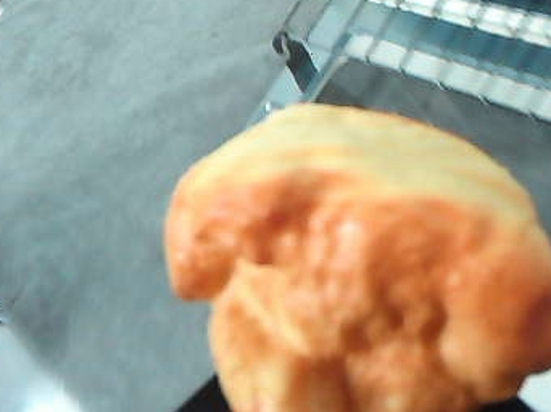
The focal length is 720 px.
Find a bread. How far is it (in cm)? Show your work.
Location: (369, 304)
Opposite edges: (222, 387), (546, 235)
Size in pixels = sqrt((546 - 222)^2 + (387 - 235)^2) = 358 px
True size: about 4.1 cm
Distance from the camera = focal length * true size / size in pixels = 720 * 4.1 / 358 = 8.2 cm
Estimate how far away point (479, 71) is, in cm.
36.3
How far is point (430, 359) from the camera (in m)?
0.079
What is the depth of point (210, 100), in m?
0.519
